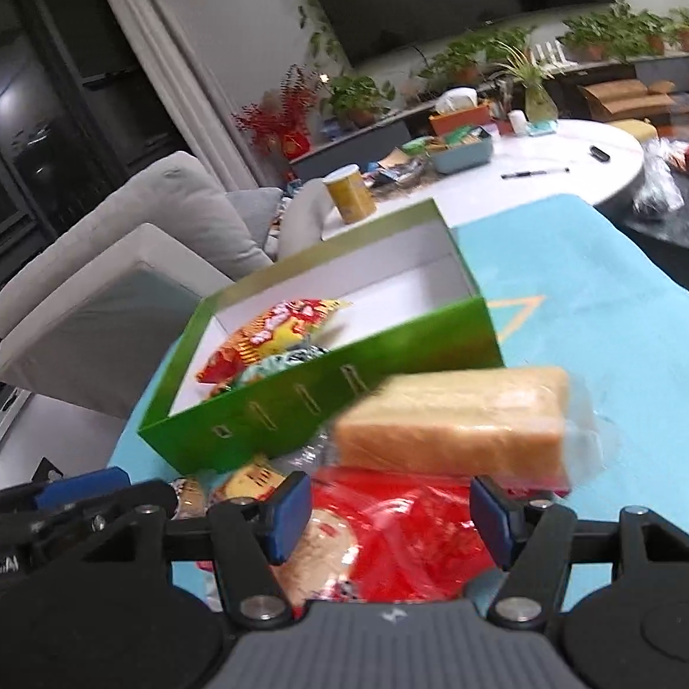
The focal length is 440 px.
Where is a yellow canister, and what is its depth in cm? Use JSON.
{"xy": [345, 185], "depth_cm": 86.5}
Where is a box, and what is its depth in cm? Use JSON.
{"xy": [367, 264], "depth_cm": 43.5}
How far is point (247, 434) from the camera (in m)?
0.300
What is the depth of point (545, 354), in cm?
28.4
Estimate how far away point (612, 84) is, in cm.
166.3
